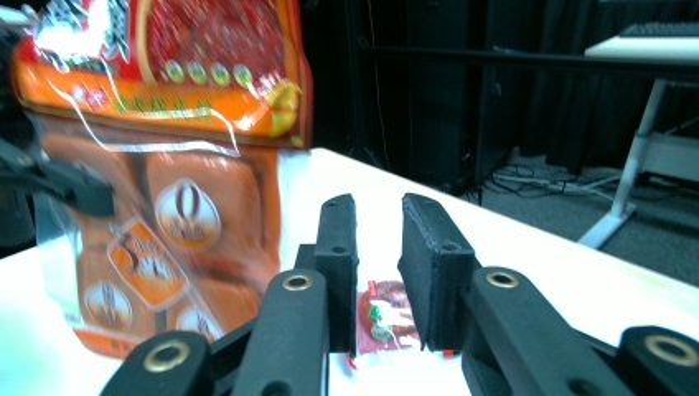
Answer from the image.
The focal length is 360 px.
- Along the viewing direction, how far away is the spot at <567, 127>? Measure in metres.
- 1.941 metres.
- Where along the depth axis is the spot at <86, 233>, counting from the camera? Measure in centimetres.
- 20.4 centimetres.
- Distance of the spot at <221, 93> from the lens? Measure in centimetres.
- 15.3 centimetres.
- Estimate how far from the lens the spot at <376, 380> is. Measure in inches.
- 11.5 inches.
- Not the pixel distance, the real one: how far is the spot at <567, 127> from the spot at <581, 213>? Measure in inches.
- 22.2 inches.
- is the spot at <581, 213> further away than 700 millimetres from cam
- Yes.
